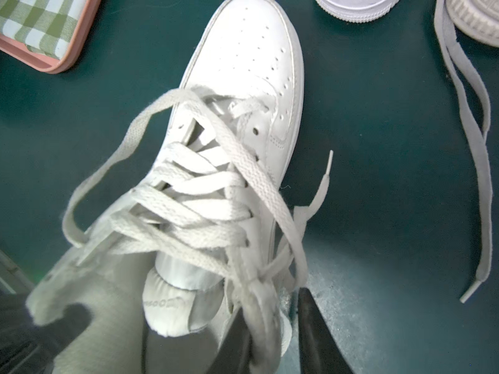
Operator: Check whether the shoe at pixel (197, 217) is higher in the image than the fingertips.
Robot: yes
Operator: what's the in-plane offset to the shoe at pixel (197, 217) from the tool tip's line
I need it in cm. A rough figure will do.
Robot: left: 4 and up: 3
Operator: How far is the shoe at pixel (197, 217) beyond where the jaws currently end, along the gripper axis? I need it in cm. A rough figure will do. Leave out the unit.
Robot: 2
